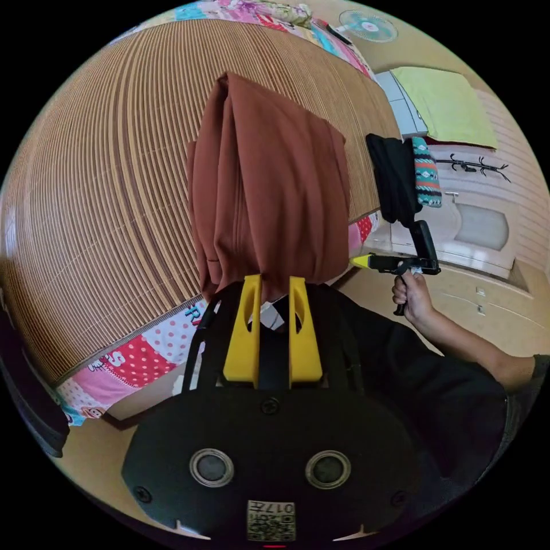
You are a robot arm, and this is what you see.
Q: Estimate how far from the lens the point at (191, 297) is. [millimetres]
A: 253
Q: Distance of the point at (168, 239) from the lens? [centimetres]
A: 21.1
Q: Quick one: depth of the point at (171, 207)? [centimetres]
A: 19.9
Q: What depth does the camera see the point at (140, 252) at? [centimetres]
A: 19.2
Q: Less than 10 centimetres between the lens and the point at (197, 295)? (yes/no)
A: no
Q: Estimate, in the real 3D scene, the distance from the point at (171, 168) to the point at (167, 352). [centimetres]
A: 31.9
